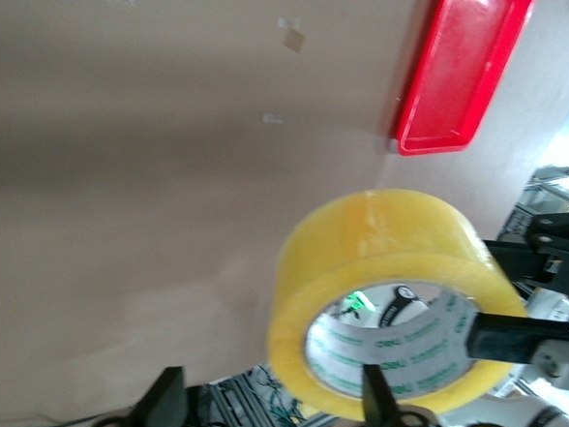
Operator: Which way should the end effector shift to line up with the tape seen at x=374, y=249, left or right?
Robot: Right.
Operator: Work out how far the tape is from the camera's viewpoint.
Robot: 20.1 cm.
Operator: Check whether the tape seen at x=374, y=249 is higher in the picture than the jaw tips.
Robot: Yes.
